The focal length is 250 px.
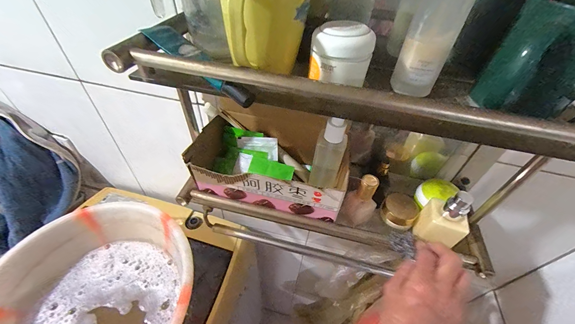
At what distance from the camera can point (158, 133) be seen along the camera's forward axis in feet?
2.187

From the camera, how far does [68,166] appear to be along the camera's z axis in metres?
0.617

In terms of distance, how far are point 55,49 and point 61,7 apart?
0.229 meters

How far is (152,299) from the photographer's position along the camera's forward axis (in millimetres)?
491

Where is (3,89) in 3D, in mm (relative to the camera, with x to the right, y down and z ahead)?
(-666, -171, 574)

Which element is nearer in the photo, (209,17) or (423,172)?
(209,17)

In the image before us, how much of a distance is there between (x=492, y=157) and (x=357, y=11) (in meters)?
0.299

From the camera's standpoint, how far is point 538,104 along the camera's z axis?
22.8cm

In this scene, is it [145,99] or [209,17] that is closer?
[209,17]

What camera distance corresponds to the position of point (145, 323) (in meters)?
0.463

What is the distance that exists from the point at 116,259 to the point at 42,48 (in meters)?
0.541

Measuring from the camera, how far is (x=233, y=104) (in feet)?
1.354

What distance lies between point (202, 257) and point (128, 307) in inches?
6.16

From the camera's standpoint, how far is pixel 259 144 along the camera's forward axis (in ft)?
1.401

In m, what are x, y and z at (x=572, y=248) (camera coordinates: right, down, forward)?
(0.541, 0.163, 0.465)

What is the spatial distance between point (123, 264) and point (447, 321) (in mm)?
593

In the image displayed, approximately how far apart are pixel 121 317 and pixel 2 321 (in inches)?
7.26

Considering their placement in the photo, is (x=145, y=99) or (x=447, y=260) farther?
(x=145, y=99)

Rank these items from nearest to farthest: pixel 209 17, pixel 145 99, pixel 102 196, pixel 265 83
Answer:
1. pixel 265 83
2. pixel 209 17
3. pixel 145 99
4. pixel 102 196

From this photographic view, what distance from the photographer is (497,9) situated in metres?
0.295

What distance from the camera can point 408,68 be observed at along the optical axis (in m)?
0.249

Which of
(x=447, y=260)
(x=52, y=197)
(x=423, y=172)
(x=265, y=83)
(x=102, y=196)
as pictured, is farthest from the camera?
(x=102, y=196)

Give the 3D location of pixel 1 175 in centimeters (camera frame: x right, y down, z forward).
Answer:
(-62.0, 2.9, 53.1)
